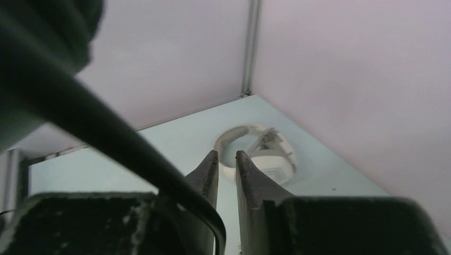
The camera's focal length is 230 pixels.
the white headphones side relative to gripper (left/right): right
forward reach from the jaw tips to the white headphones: 180 millimetres
